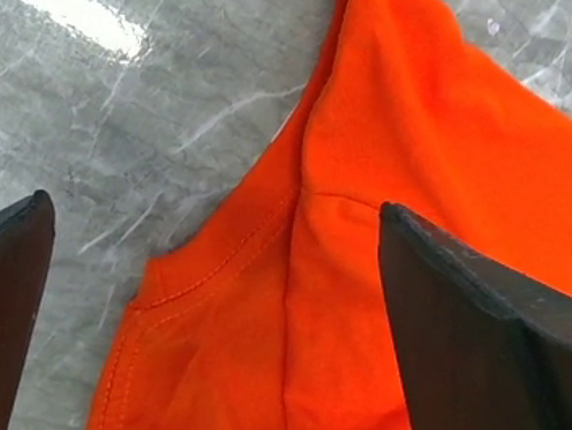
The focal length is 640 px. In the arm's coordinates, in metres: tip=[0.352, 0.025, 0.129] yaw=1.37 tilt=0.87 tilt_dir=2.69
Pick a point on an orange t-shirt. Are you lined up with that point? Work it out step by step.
Orange t-shirt: at (250, 398)
Going straight down, the gripper lands at: (148, 168)
Offset right in the image ~ 0.044 m
Offset up in the image ~ -0.100 m
Image right, in the arm's axes = (cos(yaw), sin(yaw)) = (cos(1.37), sin(1.37)) = (0.199, 0.980)
Image up, in the arm's axes = (-sin(yaw), cos(yaw)) = (-0.980, 0.199)
Move = offset right * image right + offset up * image up = 0.044 * (0.199, 0.980) + (-0.100) * (-0.980, 0.199) = (0.107, 0.023) m
Goal = tip + move = (0.352, 0.025) + (0.107, 0.023) = (0.459, 0.048) m
Length of the move = sqrt(0.107**2 + 0.023**2) = 0.109 m
Lined up (within 0.02 m)? 0.109 >= 0.02, so no
